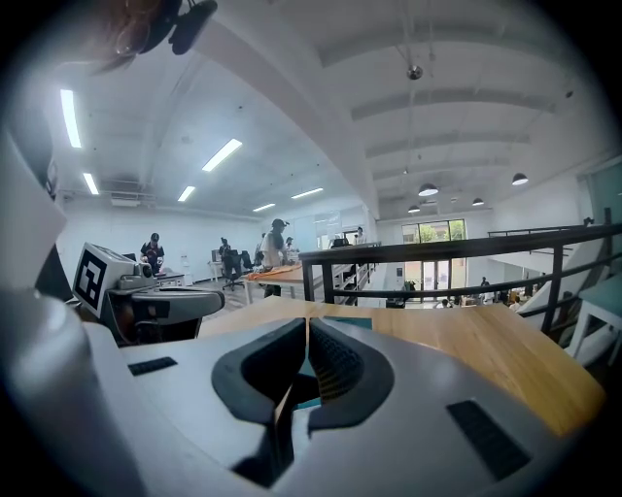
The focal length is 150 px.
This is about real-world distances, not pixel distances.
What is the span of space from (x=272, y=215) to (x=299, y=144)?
3752mm

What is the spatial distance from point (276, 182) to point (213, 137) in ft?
10.023

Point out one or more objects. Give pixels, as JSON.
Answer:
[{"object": "teal box", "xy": [349, 321]}]

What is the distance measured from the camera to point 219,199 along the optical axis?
5458 mm

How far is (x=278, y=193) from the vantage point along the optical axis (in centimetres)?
623.1

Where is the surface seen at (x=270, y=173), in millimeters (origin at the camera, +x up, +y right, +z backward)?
(2521, -1383, -4622)

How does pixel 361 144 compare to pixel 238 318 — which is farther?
pixel 361 144

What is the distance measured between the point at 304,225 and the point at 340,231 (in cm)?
150.0

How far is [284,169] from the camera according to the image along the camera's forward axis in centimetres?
457.3

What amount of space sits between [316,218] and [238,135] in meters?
3.974

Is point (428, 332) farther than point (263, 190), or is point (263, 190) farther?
point (263, 190)

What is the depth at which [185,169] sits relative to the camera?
10.320 ft

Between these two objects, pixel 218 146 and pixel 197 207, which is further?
pixel 197 207

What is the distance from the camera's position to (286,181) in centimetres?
539.4

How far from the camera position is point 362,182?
3.403 m

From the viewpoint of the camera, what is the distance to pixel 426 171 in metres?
4.023

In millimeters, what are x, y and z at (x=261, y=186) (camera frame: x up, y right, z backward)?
(2383, -1949, -5424)

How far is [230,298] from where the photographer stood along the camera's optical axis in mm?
3300
